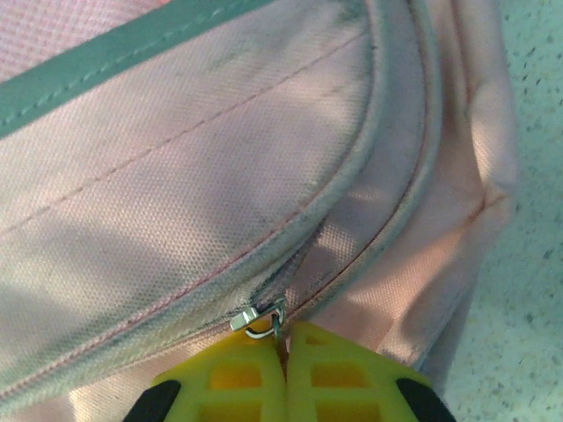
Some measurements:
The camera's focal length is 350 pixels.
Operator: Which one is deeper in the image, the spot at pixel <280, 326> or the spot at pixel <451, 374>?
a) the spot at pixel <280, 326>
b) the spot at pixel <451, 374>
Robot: b)
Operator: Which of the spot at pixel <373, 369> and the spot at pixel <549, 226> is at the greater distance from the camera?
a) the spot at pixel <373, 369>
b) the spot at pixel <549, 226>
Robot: b)
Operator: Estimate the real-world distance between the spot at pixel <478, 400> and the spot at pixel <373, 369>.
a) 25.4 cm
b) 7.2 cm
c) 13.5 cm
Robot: c)
